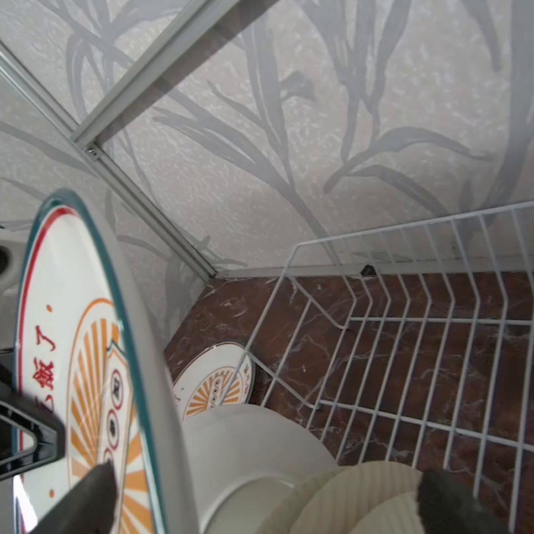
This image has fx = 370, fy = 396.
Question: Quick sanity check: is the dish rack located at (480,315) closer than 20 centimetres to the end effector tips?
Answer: no

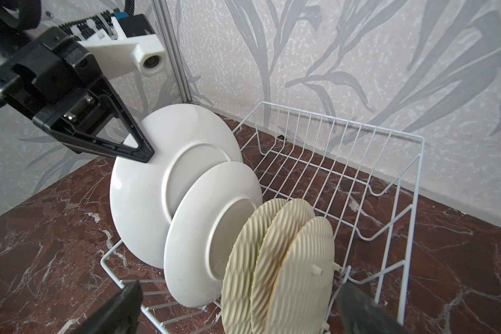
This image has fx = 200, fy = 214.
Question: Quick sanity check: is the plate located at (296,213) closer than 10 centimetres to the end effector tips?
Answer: no

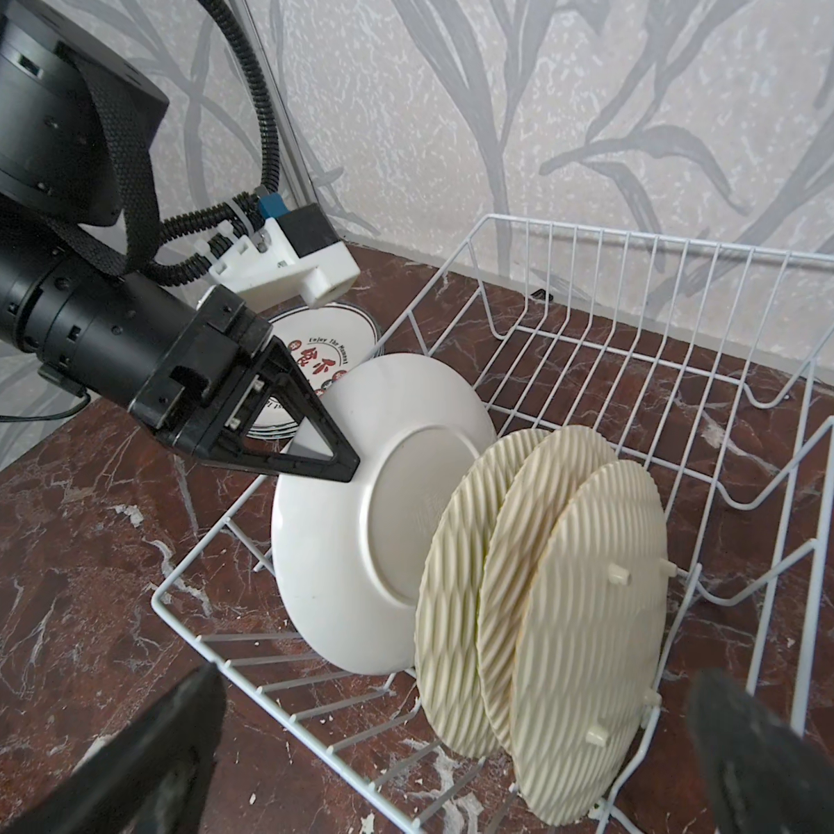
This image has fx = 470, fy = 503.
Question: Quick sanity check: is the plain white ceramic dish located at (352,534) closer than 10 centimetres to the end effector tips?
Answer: no

